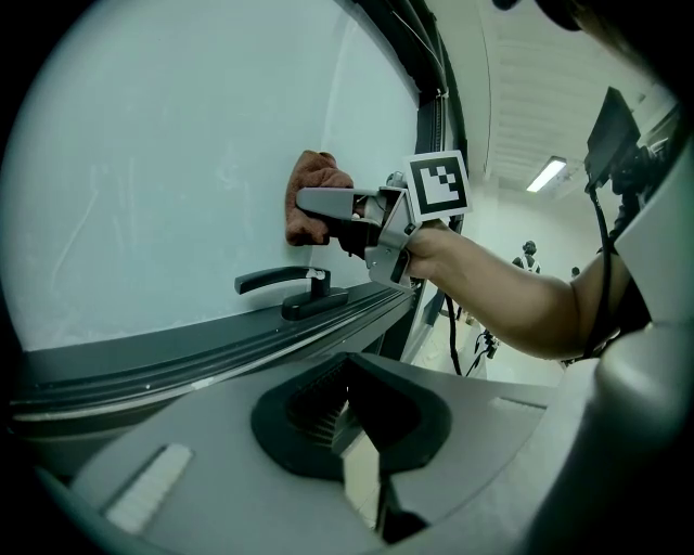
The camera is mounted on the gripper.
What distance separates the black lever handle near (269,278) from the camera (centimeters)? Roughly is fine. That's 16cm.
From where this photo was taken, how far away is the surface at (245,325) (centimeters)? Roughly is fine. The depth is 17cm.
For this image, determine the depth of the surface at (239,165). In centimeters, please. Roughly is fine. The surface at (239,165) sits about 14cm away.
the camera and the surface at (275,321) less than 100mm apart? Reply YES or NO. NO.
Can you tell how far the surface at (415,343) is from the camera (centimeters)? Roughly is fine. Somewhere near 163cm.
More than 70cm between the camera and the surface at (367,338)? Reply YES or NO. NO.
